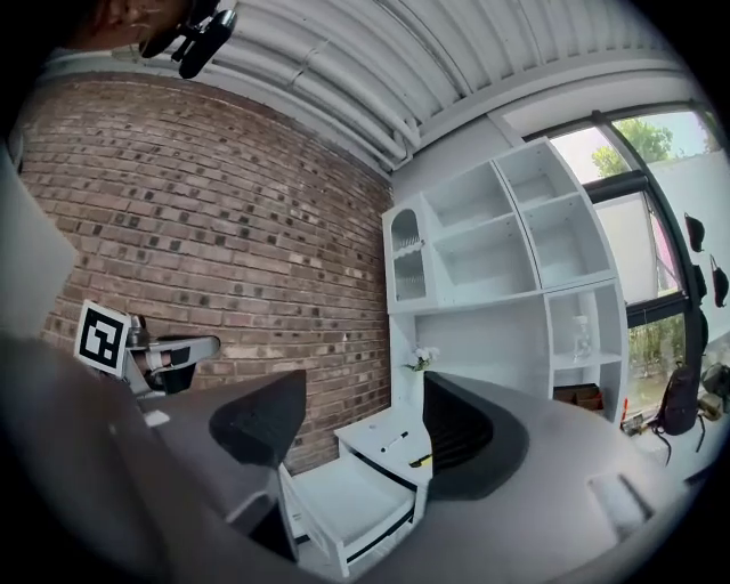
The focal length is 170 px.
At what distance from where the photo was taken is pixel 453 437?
5.3 cm

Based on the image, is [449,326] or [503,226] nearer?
[503,226]

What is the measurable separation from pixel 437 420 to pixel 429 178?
160.0 cm

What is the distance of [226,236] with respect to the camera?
55.6 centimetres

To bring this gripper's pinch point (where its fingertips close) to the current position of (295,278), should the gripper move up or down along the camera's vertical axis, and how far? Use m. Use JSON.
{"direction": "up", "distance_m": 0.100}

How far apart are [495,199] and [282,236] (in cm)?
114.6

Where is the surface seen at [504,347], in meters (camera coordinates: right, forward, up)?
(0.722, 0.716, -0.298)

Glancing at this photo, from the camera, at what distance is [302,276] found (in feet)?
2.51

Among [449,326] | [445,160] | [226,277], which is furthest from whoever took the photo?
[445,160]

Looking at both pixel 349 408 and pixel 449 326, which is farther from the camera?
pixel 449 326

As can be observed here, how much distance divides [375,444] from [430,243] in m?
0.88

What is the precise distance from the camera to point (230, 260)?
561 mm

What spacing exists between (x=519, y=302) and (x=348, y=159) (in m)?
1.48

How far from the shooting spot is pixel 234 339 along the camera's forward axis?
52.7 centimetres

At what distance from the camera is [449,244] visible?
31.33 inches

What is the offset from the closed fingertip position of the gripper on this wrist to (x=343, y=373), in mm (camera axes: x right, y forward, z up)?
(-95, 711, -374)

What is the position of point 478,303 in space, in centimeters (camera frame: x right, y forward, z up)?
(45.2, 60.7, -5.8)

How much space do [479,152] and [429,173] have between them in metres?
0.43

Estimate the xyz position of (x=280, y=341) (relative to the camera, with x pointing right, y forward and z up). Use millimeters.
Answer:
(-341, 644, -213)

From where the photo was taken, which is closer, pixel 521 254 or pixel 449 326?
pixel 521 254

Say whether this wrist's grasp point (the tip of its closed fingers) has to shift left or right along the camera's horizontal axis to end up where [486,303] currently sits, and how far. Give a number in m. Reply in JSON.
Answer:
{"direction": "right", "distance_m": 0.505}

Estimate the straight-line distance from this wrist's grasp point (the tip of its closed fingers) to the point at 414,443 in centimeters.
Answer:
65.4

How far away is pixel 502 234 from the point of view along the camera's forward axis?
66.2cm

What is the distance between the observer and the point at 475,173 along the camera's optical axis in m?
0.68

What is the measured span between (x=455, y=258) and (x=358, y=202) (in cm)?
74.3

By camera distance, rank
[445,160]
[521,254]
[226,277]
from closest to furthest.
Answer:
[226,277]
[521,254]
[445,160]

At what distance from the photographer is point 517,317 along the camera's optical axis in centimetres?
69.1
